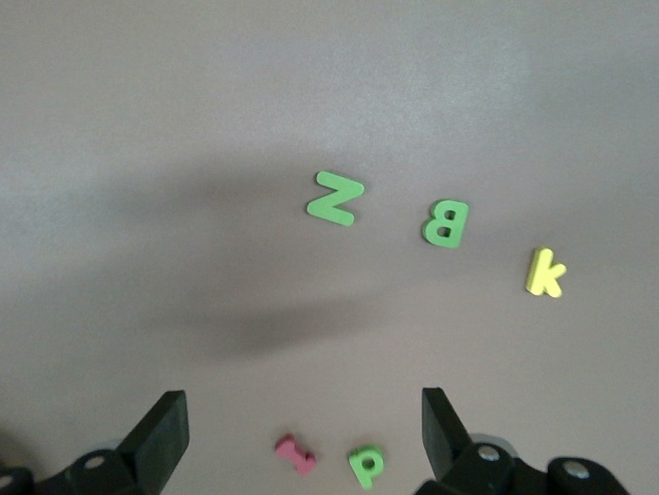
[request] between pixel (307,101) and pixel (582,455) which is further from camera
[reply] pixel (582,455)
